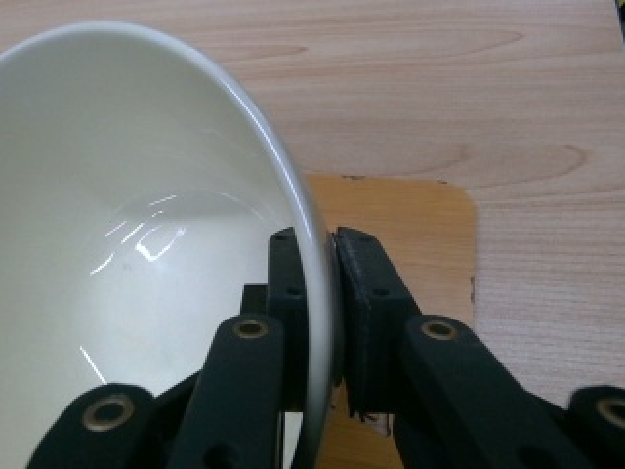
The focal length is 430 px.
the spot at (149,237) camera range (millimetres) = 171
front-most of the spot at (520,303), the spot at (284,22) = spot at (520,303)
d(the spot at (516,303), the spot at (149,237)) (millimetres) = 140
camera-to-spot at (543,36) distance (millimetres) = 193
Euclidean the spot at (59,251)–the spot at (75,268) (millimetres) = 9
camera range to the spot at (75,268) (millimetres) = 170
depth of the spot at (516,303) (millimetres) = 150
